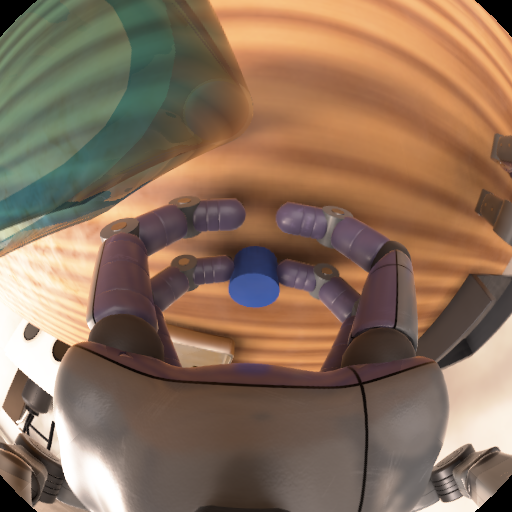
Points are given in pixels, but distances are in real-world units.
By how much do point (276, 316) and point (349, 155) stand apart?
0.164 m

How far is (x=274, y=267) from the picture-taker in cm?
14.4

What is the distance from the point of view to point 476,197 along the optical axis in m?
0.110

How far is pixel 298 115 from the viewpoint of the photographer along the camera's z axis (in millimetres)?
99

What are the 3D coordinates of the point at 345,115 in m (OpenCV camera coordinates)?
(0.055, -0.087, 0.096)

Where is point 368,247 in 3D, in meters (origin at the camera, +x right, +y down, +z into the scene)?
(0.054, -0.004, 0.088)

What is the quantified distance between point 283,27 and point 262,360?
1.158 feet

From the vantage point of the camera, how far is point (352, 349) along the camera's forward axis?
4.6 centimetres

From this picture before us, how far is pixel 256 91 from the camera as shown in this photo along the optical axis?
0.091 metres

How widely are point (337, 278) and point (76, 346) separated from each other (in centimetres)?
13.7

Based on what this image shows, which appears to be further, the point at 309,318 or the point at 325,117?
the point at 309,318

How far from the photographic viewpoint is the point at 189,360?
0.276 meters

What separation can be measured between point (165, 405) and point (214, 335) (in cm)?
22.0

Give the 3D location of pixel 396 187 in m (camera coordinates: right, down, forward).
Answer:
(0.104, -0.051, 0.120)

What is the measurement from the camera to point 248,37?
0.226ft

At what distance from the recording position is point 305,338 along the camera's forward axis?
231mm

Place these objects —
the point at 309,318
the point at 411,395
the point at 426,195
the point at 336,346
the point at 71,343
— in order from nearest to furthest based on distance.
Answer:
the point at 411,395 → the point at 336,346 → the point at 426,195 → the point at 309,318 → the point at 71,343

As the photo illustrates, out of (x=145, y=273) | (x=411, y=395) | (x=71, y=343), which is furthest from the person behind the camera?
(x=71, y=343)

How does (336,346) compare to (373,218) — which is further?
(373,218)

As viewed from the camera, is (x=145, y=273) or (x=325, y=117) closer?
(x=145, y=273)

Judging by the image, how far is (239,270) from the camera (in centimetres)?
13.5

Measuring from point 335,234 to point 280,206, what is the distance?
4.0cm

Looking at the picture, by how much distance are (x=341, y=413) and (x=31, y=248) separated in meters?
0.374
